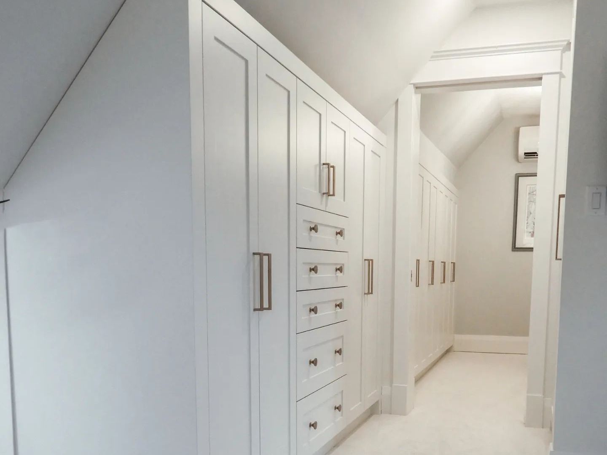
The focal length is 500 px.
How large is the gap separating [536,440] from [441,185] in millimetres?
2599

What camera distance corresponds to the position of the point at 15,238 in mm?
1590

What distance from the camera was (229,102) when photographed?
160cm

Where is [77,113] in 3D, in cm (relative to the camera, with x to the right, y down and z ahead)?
(-68, -34, 151)

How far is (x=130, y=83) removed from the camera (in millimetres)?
1457

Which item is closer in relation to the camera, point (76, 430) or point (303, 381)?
point (76, 430)

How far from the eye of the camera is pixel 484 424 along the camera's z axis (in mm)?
3156

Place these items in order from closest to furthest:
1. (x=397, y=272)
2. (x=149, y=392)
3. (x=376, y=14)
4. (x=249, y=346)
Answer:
(x=149, y=392) → (x=249, y=346) → (x=376, y=14) → (x=397, y=272)

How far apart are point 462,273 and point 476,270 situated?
171 mm

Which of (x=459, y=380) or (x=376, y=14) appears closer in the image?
(x=376, y=14)

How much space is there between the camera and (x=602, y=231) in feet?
6.86

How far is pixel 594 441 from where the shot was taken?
6.92ft

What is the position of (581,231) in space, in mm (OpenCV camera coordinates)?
(1164, 15, 2109)

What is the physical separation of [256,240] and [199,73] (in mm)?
608

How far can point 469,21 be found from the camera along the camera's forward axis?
3.35 meters

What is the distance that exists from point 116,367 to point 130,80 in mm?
835

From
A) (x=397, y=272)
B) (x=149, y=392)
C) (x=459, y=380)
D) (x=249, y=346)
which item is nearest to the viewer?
(x=149, y=392)

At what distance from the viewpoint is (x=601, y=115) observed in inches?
83.5

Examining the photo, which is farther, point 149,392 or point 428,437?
point 428,437

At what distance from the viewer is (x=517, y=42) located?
128 inches

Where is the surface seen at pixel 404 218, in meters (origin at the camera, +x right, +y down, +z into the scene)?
(0.67, -0.06, 3.34)

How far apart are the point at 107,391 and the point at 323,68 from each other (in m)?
1.79

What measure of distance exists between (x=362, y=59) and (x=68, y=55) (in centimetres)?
169
